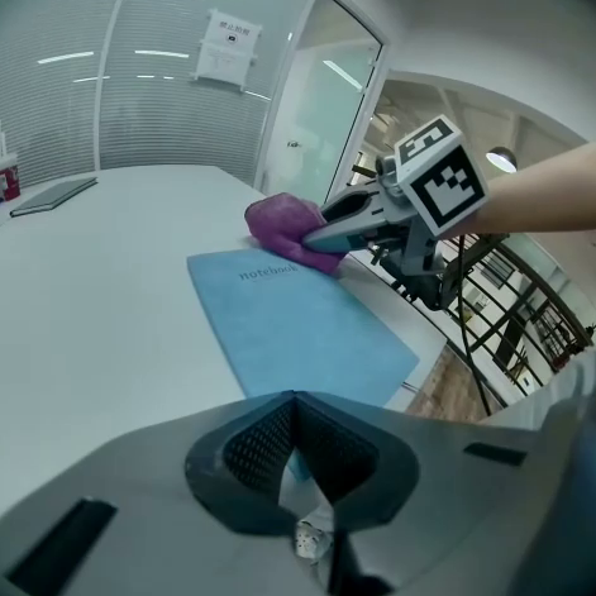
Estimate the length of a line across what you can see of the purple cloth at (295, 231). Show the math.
Real size ~ 7.4 cm
Edges: (285, 257), (308, 201)
Apparent size = sqrt((308 - 285)**2 + (257 - 201)**2) = 61 px
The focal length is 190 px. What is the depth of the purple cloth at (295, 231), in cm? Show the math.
Distance from the camera = focal length * real size / apparent size = 190 * 7.4 / 61 = 23.0 cm
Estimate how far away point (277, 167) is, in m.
2.42
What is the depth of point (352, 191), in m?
0.21
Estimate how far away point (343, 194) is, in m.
0.22
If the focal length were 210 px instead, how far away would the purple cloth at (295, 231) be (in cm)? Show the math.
Distance from the camera = focal length * real size / apparent size = 210 * 7.4 / 61 = 25.5 cm
